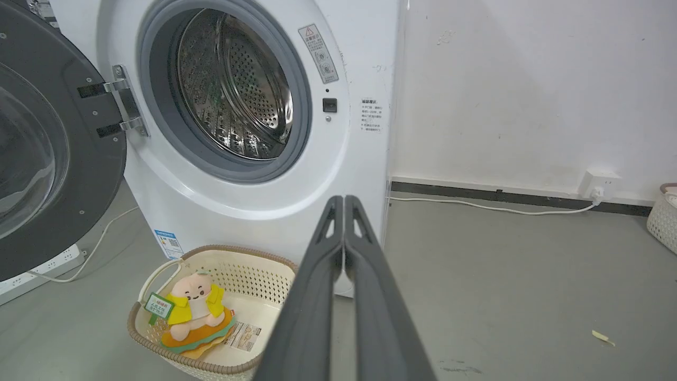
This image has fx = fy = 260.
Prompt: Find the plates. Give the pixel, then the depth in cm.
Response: Not in view.

Prompt: Is there a cream perforated basket in view? (Y/N)
Response: Y.

Prompt: Where along the depth axis is the white washing machine at <264, 207>, counting from the camera (cm)?
Response: 54.9

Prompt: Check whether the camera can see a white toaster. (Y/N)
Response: N.

Prompt: At which pixel can you see the washing machine door, and how far away, in cm?
Response: <48, 153>, 41.2 centimetres

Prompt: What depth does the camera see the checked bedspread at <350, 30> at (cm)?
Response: No checked bedspread in view.

